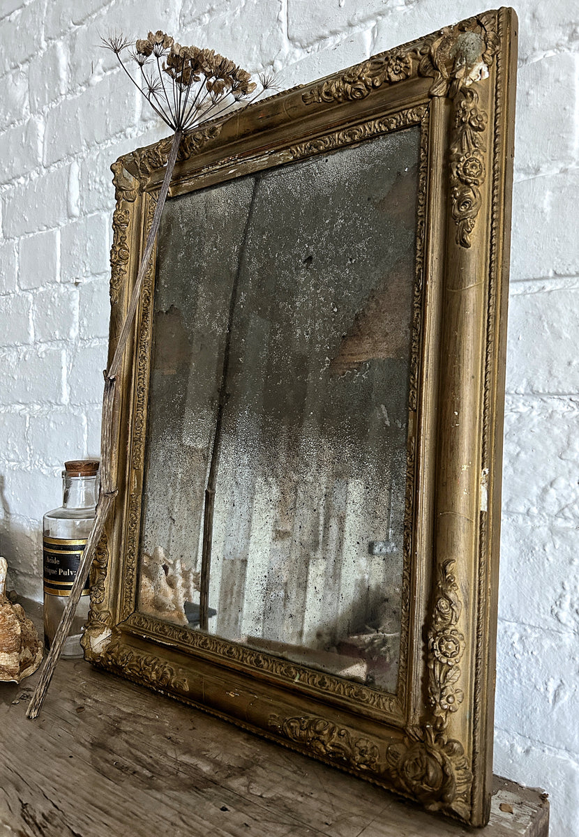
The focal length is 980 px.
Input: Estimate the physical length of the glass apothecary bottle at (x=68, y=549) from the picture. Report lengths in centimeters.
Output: About 18.7 centimetres
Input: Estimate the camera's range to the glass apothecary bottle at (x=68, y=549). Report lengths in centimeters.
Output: About 91.0 centimetres
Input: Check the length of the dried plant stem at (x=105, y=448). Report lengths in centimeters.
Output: About 53.8 centimetres
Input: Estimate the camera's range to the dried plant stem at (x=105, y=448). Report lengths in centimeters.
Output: About 88.2 centimetres
